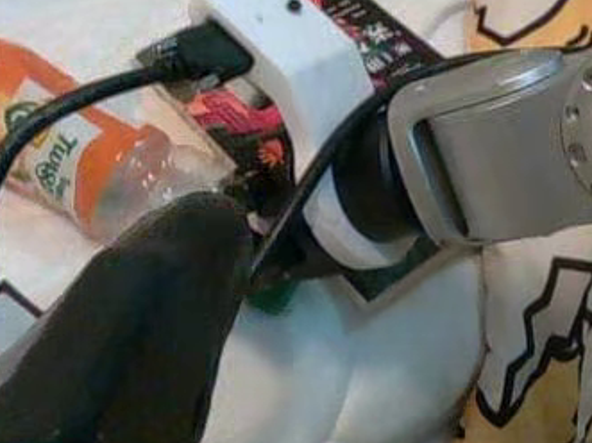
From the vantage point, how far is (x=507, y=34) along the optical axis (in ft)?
1.41

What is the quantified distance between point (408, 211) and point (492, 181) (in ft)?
0.13

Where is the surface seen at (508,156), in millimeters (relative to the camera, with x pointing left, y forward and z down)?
(-61, 202, -18)

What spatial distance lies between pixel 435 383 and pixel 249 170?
14.6 centimetres

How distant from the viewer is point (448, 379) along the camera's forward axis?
0.35 m

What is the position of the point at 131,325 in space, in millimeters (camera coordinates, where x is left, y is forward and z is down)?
(15, 72, 10)

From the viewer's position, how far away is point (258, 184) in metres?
0.27

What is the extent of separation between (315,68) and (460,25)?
0.25 m

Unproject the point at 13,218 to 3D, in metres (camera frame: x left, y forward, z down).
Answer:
(0.123, 0.350, -0.002)

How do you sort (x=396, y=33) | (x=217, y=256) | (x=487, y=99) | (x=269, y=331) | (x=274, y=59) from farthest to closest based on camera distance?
(x=396, y=33) → (x=269, y=331) → (x=274, y=59) → (x=487, y=99) → (x=217, y=256)

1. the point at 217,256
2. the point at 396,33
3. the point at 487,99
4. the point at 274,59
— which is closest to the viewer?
the point at 217,256

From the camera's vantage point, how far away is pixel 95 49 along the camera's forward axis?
1.419 feet

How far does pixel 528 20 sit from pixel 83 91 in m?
0.30

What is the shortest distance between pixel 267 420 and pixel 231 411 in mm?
15

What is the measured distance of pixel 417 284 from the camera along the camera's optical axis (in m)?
0.35

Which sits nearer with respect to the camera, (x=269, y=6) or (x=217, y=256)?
(x=217, y=256)

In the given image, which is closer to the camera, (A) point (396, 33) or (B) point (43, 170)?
(B) point (43, 170)

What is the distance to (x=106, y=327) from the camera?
71 millimetres

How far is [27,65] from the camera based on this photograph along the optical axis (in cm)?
34.6

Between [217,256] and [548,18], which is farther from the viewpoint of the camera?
[548,18]

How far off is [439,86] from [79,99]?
115 millimetres

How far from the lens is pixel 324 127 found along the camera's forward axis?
24.4 cm

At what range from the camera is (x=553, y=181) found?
197 millimetres
